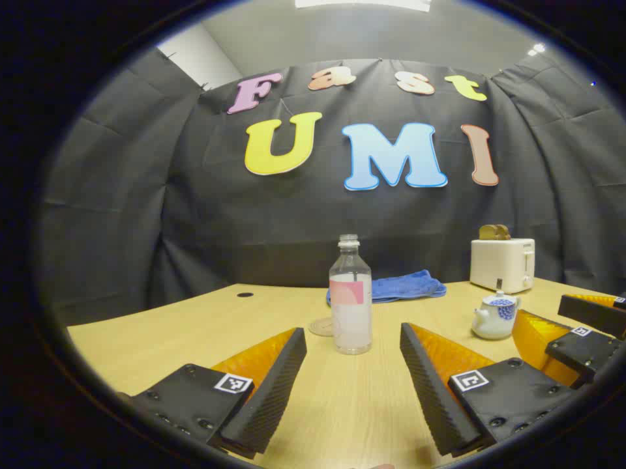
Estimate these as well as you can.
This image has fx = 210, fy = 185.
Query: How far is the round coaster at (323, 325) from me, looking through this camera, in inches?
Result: 16.2 inches
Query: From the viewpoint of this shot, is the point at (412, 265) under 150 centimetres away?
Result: yes
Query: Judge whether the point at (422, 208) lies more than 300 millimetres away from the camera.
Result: yes
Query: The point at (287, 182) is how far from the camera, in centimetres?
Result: 77.2 centimetres
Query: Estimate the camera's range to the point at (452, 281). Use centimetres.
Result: 60.9 centimetres
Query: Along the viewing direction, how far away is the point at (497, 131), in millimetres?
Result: 552 millimetres
